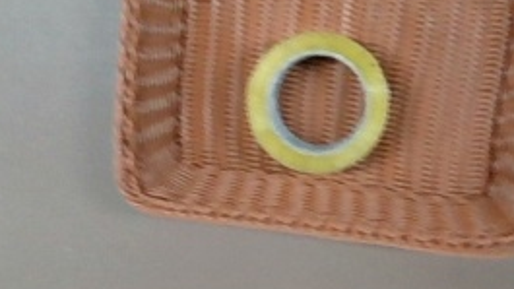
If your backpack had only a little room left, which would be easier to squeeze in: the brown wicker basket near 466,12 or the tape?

the tape

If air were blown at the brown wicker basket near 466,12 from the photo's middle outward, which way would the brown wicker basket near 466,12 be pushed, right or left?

right

